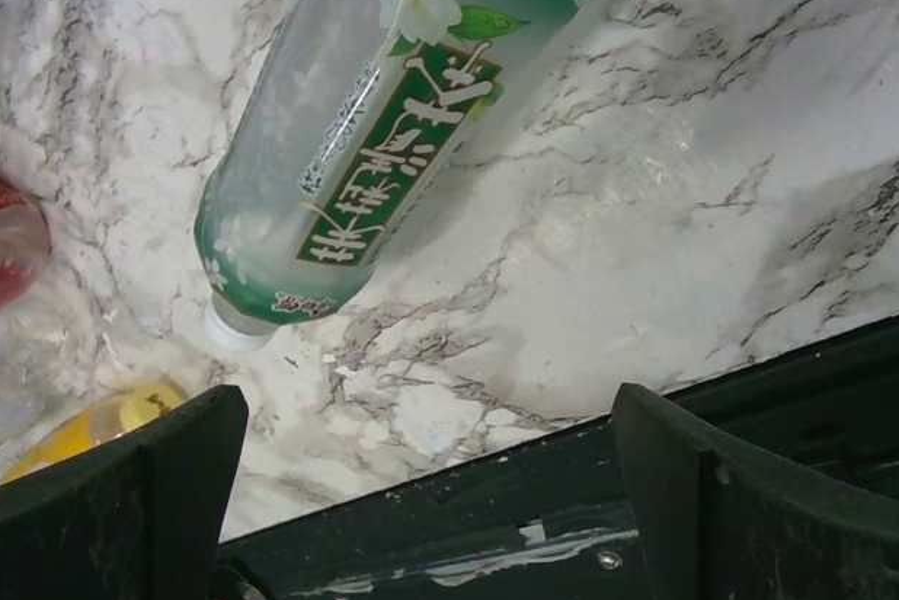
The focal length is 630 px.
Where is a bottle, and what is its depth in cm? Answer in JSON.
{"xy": [409, 42], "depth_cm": 13.9}
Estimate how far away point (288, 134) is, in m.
0.17
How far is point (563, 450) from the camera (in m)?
0.29
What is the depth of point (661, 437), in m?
0.12
